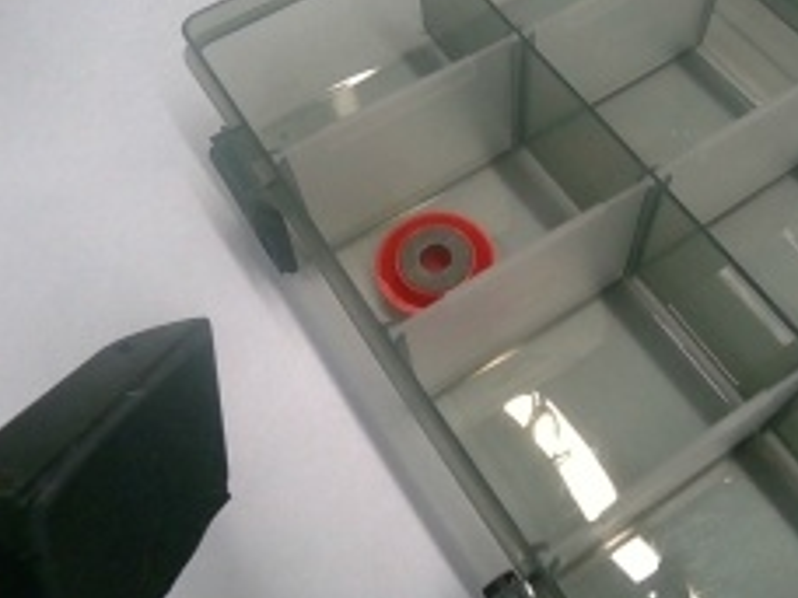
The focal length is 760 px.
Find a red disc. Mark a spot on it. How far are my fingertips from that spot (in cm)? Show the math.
Where the fingertips would meet: at (545, 365), depth ≈ 11.2 cm
Red disc: at (439, 250), depth ≈ 18.7 cm
Ahead = object depth - fingertip depth = 18.7 - 11.2 = 7.5 cm
Right of the fingertips ≈ -2.0 cm
Down from the fingertips ≈ -2.4 cm
Straight-line distance = √(ahead² + right² + down²) = √(7.5² + (-2.0)² + (-2.4)²) = 8.1 cm
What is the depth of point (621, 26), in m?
0.190
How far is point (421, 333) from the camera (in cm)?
14.6
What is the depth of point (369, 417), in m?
0.178
